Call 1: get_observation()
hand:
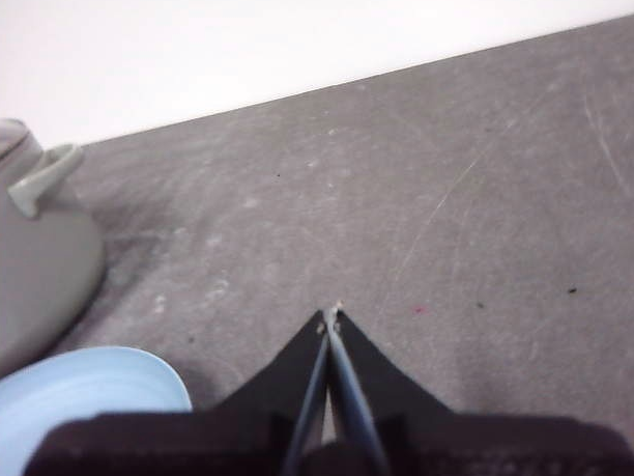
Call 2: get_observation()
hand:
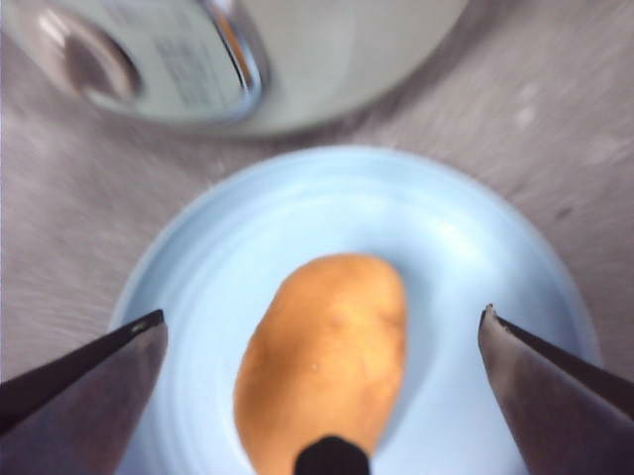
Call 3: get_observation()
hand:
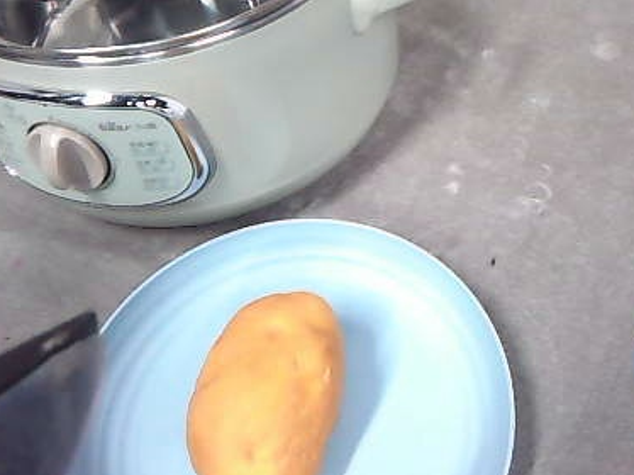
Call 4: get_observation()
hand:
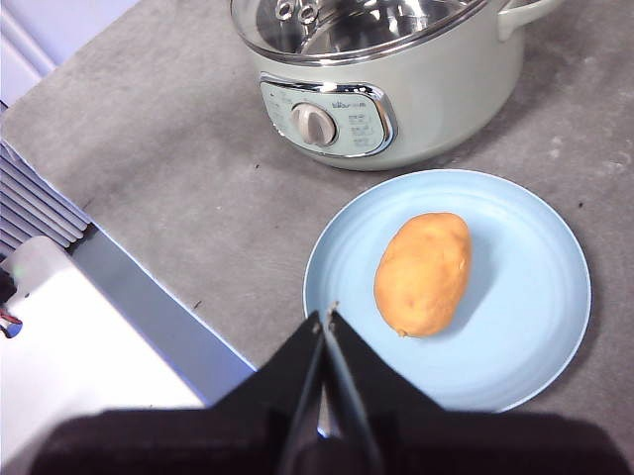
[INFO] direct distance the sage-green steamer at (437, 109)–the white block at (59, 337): 15.9 inches
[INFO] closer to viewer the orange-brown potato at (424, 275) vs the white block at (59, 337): the orange-brown potato
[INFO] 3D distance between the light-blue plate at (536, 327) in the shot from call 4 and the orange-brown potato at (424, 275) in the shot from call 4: 3.5 inches
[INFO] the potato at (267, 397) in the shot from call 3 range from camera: 12.3 inches
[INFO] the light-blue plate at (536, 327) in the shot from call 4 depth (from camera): 12.2 inches
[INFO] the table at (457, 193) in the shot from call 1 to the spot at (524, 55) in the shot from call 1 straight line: 13.6 inches
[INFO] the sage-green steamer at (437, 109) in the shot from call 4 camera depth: 13.7 inches
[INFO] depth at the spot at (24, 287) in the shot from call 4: 19.0 inches
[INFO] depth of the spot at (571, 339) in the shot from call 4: 11.4 inches
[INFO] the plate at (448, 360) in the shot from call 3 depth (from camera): 14.5 inches
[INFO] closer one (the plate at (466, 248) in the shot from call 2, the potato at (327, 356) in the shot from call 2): the potato
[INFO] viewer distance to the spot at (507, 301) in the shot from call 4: 12.7 inches
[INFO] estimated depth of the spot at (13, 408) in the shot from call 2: 3.0 inches
